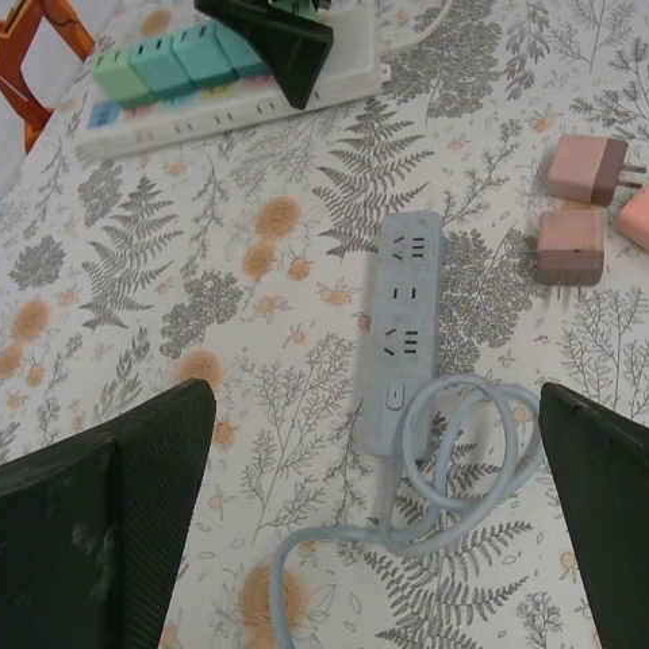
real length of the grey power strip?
171 mm
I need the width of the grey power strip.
45 mm
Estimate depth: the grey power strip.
360 mm
